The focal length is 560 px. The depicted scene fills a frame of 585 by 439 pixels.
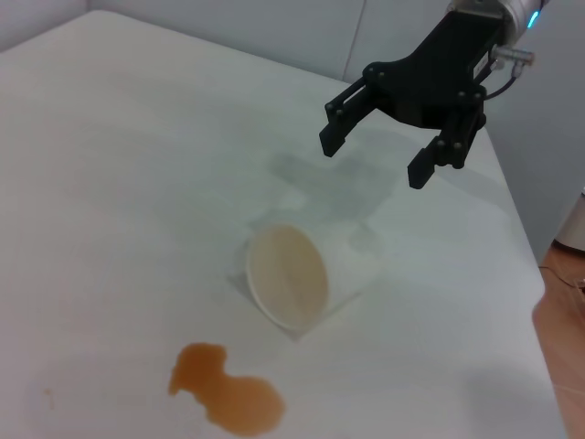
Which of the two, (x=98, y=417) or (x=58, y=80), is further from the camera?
(x=58, y=80)

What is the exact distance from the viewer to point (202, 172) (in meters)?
0.52

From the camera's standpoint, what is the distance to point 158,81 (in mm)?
662

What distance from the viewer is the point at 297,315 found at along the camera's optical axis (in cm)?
39.5

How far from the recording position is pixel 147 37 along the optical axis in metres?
0.78

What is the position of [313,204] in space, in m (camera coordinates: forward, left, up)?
(0.524, -0.026, 0.016)

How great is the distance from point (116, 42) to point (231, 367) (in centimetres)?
53.5

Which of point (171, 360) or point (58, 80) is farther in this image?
point (58, 80)

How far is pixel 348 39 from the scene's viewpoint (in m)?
0.80

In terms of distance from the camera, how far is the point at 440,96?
38.8 centimetres

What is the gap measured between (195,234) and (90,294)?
0.10m

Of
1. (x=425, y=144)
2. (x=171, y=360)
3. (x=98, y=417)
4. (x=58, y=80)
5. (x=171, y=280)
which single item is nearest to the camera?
(x=98, y=417)

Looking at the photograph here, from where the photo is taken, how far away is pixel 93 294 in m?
0.36

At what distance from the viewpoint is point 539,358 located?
0.42 metres

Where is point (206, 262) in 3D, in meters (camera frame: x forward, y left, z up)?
(0.415, 0.060, -0.031)

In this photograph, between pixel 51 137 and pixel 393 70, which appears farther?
pixel 51 137

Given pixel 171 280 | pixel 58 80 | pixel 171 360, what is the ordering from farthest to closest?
pixel 58 80 → pixel 171 280 → pixel 171 360

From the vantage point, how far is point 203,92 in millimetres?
670

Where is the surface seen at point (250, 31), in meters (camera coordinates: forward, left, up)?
(0.816, 0.052, 0.278)

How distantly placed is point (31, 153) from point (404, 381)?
1.155ft

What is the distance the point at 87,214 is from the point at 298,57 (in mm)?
494

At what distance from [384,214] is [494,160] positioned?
263mm

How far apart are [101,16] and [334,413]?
0.68 m
